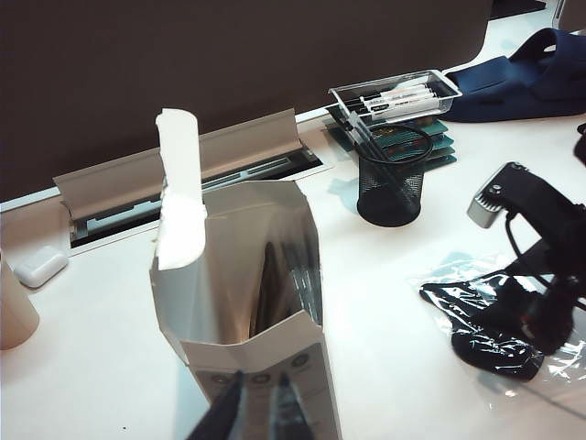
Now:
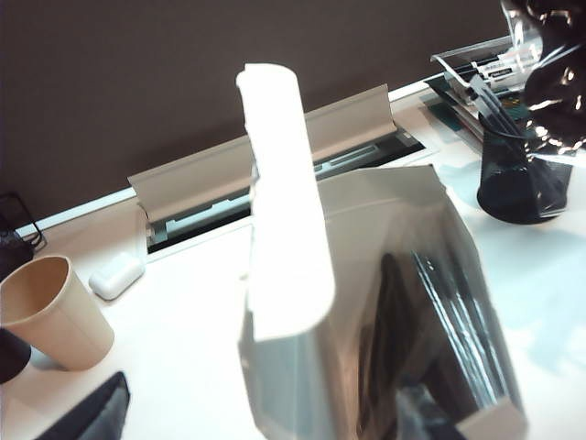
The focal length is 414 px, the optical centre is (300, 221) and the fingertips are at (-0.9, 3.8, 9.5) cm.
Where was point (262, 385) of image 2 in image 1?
[165, 302]
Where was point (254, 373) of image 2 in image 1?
[158, 289]
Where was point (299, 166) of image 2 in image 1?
[194, 181]
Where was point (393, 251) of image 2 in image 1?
[272, 240]
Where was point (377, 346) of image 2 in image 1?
[260, 306]
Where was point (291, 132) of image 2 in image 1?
[190, 159]
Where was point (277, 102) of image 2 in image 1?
[183, 139]
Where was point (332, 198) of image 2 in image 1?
[230, 200]
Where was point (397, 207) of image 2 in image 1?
[275, 209]
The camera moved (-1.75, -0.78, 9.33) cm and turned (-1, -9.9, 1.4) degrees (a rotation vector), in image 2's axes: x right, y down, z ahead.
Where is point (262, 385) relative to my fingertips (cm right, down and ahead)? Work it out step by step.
Match in image 1: (165, 302)
Lens distortion: small
Corrected for the turn = (165, 302) rotated by (1, 9.9, -1.4) degrees = (243, 294)
Shift in y = 294 − 385 = -91 px
Pixels from centre = 294 − 221 = 73 px
Depth = (focal length × move down − pixels from centre × move ahead) / shift = (414 × (-0.78) − 73 × 9.33) / (-91) = (-322.92 − 681.09) / (-91) = -1004.01 / (-91) = 11.0 cm
Right of the camera = (x − centre x) × depth / focal length = (262 − 300) × 11.0 / 414 = -1.0 cm
Down from the camera = (y − centre y) × depth / focal length = (385 − 221) × 11.0 / 414 = 4.4 cm
From the fingertips = (right, down, depth) − fingertips = (-1.0, 4.4, 11.0) − (-0.9, 3.8, 9.5) = (-0.1, 0.6, 1.5) cm
Would closing now pinch that exact spot? maybe
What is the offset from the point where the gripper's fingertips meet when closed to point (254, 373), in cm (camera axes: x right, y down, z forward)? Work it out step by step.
Match in image 1: (158, 289)
Lens distortion: small
Corrected for the turn = (158, 289) rotated by (1, 9.9, -1.4) degrees = (236, 281)
Shift in y = 281 − 373 = -92 px
Pixels from centre = 281 − 221 = 60 px
Depth = (focal length × move down − pixels from centre × move ahead) / shift = (414 × (-0.78) − 60 × 9.33) / (-92) = (-322.92 − 559.8) / (-92) = -882.72 / (-92) = 9.6 cm
Right of the camera = (x − centre x) × depth / focal length = (254 − 300) × 9.6 / 414 = -1.1 cm
Down from the camera = (y − centre y) × depth / focal length = (373 − 221) × 9.6 / 414 = 3.5 cm
From the fingertips = (right, down, depth) − fingertips = (-1.1, 3.5, 9.6) − (-0.9, 3.8, 9.5) = (-0.2, -0.3, 0.1) cm
Would closing now pinch that exact spot? yes
